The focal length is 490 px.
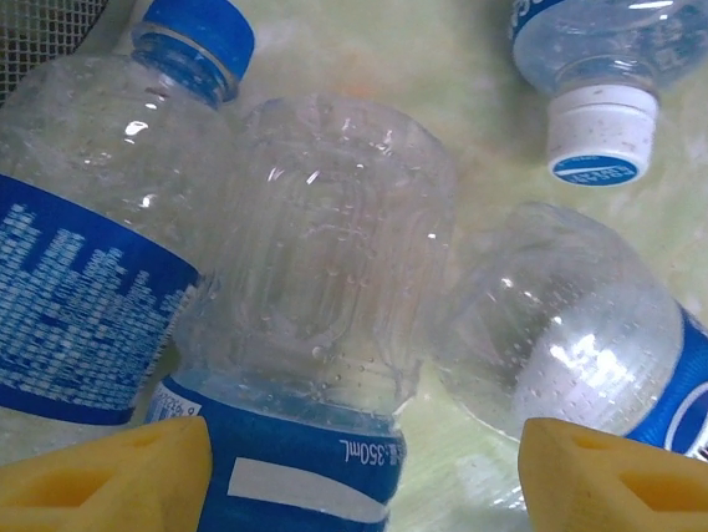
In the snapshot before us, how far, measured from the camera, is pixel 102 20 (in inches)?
5.93

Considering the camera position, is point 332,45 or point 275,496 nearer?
point 275,496

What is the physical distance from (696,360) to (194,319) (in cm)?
12.3

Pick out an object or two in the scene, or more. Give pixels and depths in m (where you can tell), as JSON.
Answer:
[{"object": "blue-capped bottle", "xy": [86, 273], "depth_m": 0.099}, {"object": "clear blue-labelled bottle", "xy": [315, 273]}]

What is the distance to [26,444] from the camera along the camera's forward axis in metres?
0.095

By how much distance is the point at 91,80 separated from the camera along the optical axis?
0.370 feet

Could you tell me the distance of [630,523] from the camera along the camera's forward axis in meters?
0.060

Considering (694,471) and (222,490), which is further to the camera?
(222,490)

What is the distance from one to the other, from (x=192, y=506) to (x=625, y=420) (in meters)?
0.098

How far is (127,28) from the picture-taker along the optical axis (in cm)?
16.3

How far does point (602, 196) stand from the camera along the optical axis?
0.187 m

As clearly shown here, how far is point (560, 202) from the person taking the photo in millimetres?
183

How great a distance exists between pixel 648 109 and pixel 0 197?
0.167 m

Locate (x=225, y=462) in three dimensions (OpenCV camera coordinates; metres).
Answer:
(-0.025, 0.038, 0.096)

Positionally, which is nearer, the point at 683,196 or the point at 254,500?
the point at 254,500

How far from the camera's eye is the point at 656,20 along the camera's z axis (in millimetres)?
135

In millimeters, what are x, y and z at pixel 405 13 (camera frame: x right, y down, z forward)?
(19, -95, 182)

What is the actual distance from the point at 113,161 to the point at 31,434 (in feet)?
0.189
